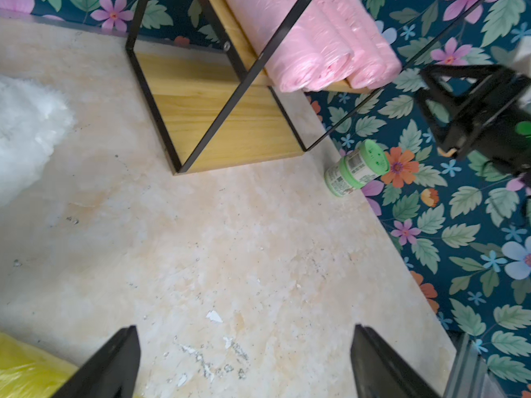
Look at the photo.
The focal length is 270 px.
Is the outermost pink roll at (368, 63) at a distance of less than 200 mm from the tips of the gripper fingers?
No

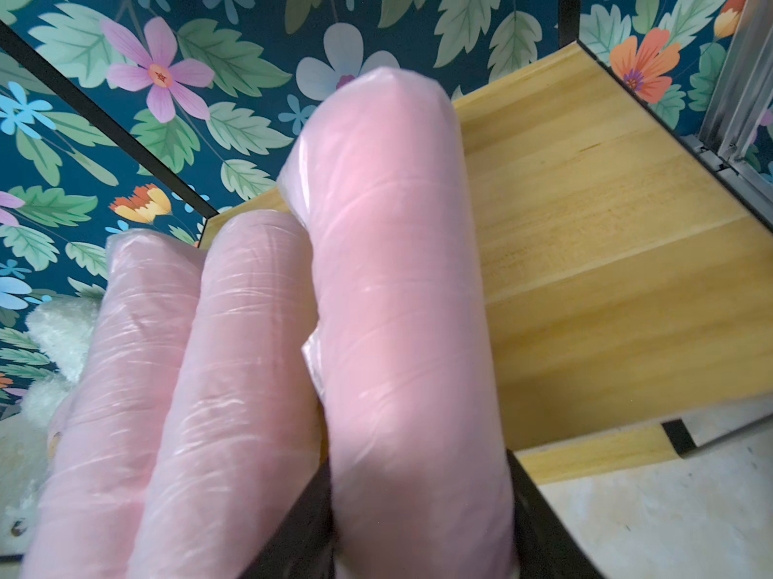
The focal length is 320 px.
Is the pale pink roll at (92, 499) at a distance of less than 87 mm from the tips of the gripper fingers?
No

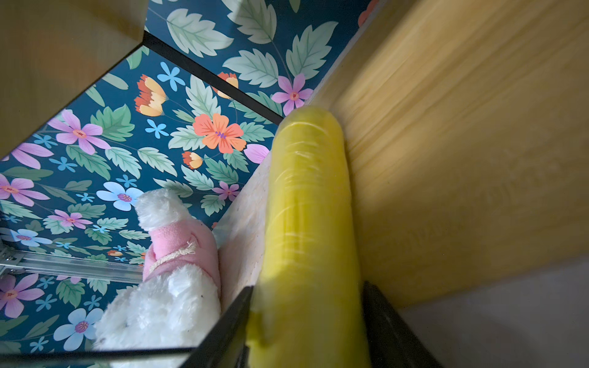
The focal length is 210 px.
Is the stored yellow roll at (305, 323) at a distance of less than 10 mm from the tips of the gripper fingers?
No

